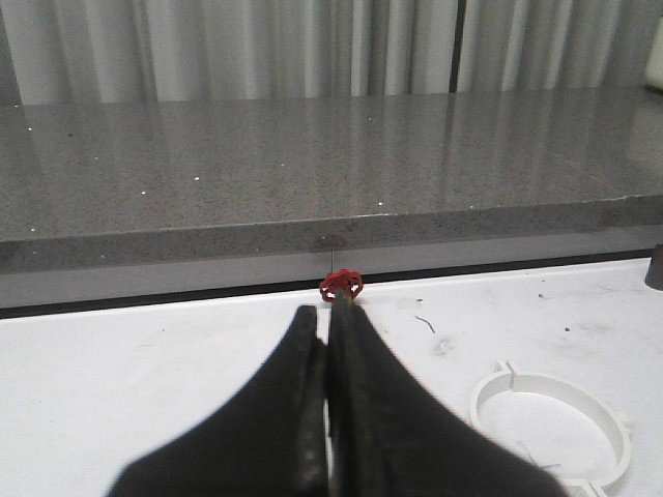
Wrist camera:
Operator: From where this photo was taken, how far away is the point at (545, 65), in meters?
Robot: 1.260 m
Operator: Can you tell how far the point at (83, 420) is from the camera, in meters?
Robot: 0.447 m
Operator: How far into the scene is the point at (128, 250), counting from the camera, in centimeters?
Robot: 57.1 cm
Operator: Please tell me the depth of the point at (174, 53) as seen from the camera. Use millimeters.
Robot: 1086 mm
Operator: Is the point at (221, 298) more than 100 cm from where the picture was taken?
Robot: no
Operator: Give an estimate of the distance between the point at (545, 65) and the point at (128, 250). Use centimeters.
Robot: 110.3 cm
